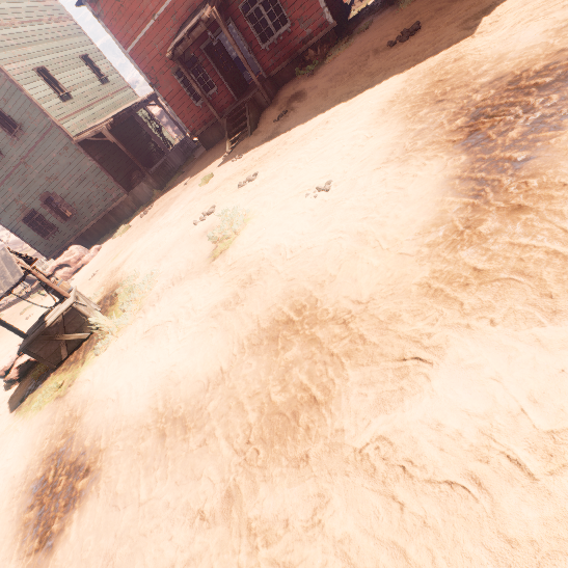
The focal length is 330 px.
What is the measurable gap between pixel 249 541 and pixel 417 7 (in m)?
12.3

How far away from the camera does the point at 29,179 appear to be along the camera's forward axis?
57.5 feet

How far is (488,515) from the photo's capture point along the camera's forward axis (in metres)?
1.57

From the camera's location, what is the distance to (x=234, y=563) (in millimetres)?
2129

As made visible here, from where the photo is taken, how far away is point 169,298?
616 cm

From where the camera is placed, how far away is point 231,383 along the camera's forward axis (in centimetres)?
343

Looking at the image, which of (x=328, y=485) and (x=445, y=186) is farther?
(x=445, y=186)

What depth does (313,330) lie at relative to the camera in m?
3.16

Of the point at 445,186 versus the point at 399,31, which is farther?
the point at 399,31

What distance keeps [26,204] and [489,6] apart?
21.6 metres

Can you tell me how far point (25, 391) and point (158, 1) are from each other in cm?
1452

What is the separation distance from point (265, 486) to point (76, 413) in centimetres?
425

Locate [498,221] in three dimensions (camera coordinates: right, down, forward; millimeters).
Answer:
(1739, -500, 2698)

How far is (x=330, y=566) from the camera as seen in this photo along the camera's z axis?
1789 mm

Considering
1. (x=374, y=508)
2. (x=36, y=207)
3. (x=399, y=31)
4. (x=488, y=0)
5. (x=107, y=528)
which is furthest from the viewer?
(x=36, y=207)

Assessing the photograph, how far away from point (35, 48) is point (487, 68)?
2043 centimetres

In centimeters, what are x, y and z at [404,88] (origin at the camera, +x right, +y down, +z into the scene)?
(219, -354, 619)

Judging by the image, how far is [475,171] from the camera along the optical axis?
10.9ft

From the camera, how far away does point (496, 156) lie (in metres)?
3.28

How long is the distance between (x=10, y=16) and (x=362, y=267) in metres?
22.1

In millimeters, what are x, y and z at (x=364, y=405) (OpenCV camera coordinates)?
(585, 879, 2358)

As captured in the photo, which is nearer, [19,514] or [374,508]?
[374,508]

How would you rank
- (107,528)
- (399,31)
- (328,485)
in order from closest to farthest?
(328,485) → (107,528) → (399,31)
